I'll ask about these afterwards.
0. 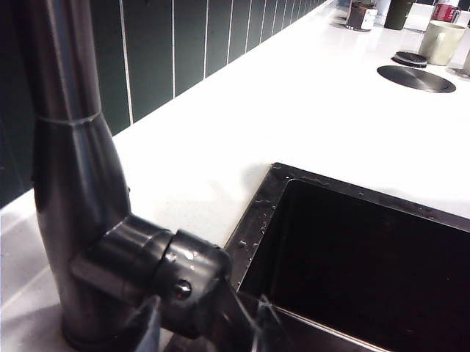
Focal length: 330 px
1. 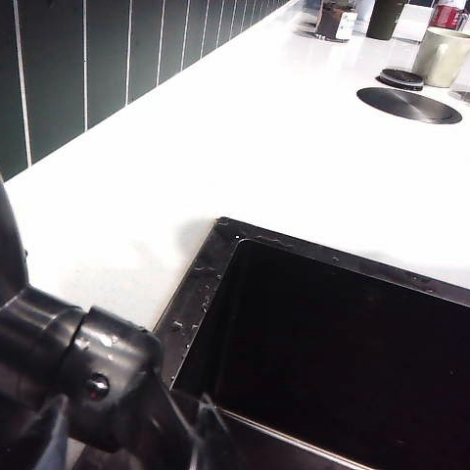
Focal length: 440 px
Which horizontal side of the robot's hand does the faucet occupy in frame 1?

left

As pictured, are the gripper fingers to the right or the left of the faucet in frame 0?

right

